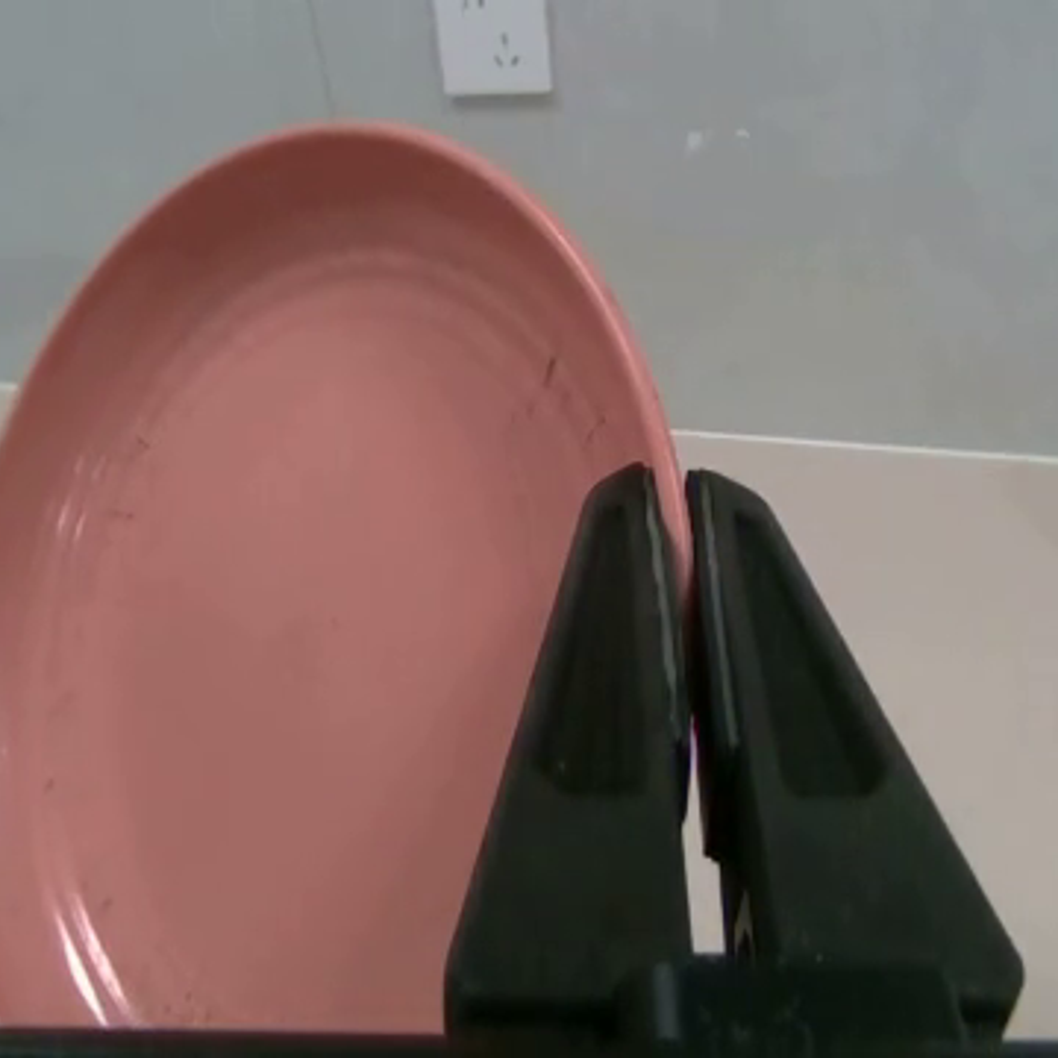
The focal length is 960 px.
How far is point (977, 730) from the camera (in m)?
0.550
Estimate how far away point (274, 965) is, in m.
0.165
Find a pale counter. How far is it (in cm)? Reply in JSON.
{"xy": [991, 648], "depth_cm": 60.6}
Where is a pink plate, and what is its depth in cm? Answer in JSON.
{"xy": [254, 589], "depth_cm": 18.1}
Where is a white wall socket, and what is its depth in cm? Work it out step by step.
Position in the image: (498, 45)
Opposite edges: (440, 50), (552, 46)
Apparent size = sqrt((552 - 440)**2 + (50 - 46)**2) = 112 px
True size ~ 8.3 cm
Depth = focal length * true size / apparent size = 960 * 8.3 / 112 = 71.1 cm
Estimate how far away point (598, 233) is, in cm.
72.7
